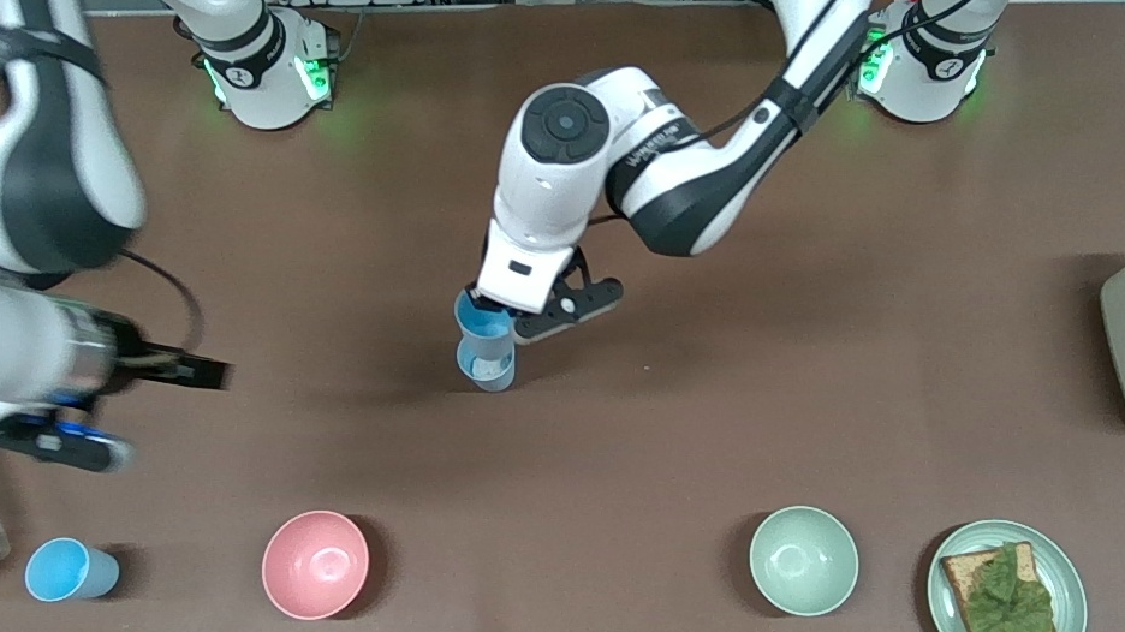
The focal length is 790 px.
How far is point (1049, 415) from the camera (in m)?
1.094
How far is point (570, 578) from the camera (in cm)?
102.8
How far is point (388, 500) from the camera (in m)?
1.068
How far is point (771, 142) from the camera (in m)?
0.648
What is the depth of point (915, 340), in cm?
113.0
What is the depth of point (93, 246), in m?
0.524
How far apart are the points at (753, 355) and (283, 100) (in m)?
0.823
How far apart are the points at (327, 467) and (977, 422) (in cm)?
89.6
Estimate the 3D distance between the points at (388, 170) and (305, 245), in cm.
17.6
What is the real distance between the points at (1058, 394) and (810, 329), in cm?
34.8
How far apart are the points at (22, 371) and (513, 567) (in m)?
0.618
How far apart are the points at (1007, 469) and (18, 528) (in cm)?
133.4
